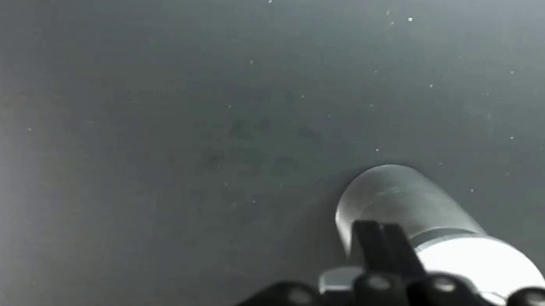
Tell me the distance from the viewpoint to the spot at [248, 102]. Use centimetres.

51.2 centimetres.

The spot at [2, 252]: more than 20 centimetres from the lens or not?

Yep.

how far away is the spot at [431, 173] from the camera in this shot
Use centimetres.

51.5 centimetres.

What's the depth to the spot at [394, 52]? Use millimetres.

503 millimetres.

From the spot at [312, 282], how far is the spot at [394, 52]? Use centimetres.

22.3 centimetres.

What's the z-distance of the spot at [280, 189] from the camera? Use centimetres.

52.0 centimetres.

